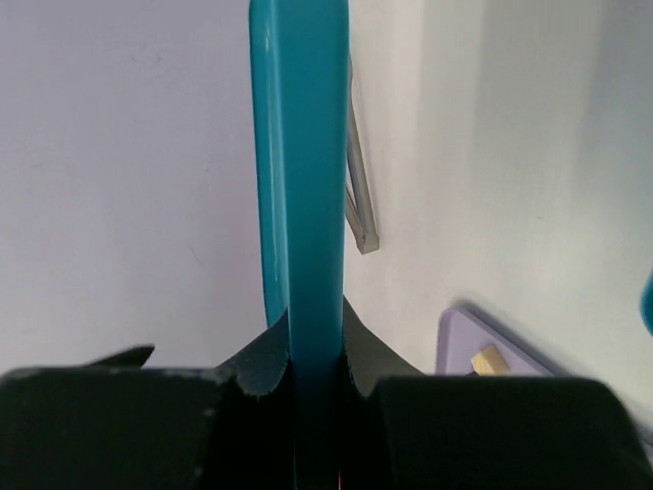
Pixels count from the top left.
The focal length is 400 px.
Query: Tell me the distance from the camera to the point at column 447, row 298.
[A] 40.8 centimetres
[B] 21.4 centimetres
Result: A
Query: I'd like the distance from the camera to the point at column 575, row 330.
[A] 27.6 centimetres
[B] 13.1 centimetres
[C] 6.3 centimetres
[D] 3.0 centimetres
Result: A
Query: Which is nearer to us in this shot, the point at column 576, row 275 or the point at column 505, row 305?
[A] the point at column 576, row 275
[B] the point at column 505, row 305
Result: A
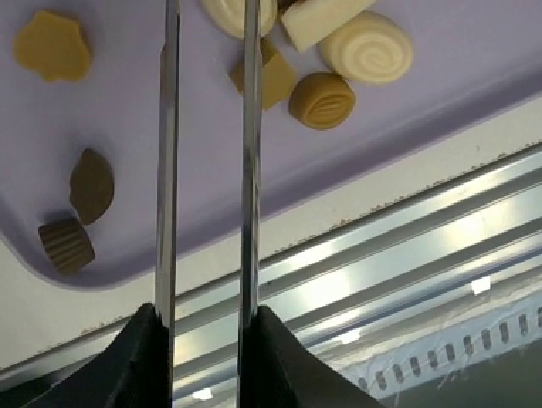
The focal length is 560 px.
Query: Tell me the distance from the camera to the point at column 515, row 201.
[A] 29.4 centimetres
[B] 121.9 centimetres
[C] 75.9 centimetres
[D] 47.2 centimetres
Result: A
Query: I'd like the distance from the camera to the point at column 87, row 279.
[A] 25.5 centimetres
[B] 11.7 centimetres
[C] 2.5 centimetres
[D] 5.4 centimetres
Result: A
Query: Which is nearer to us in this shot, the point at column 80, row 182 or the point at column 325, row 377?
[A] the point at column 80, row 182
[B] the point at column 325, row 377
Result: B
